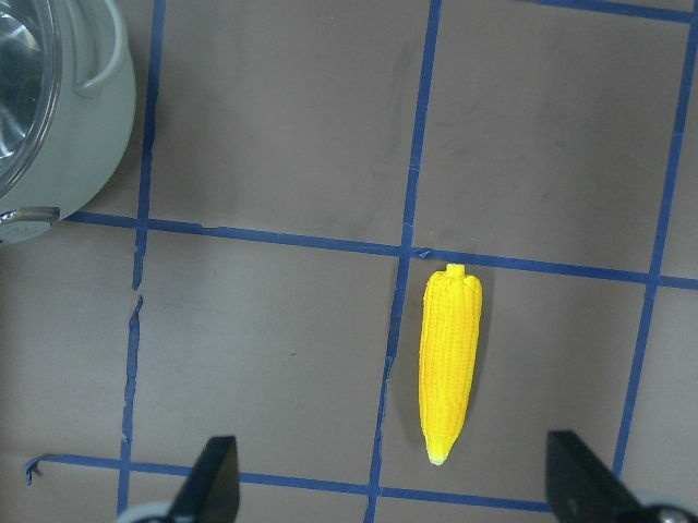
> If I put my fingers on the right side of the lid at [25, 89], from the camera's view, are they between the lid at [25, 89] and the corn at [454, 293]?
yes
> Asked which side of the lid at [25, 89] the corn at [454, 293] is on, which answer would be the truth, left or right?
right
